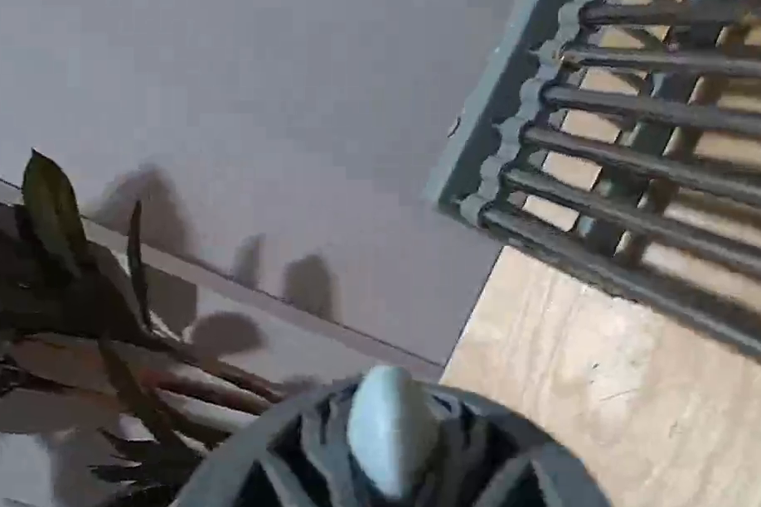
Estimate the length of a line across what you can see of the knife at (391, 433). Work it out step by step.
Real span ≈ 1.2 cm
Edge pixels: (348, 415), (431, 451)
Span in the image = sqrt((431 - 348)^2 + (451 - 415)^2) = 90 px
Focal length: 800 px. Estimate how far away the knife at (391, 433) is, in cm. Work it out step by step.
Distance from the camera = focal length * real span / span in the image = 800 * 1.2 / 90 = 10.7 cm
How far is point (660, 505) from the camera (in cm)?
27.1
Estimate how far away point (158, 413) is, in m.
1.25
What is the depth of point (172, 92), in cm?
160.6
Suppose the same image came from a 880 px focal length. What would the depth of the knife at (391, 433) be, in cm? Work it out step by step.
Distance from the camera = focal length * real span / span in the image = 880 * 1.2 / 90 = 11.7 cm
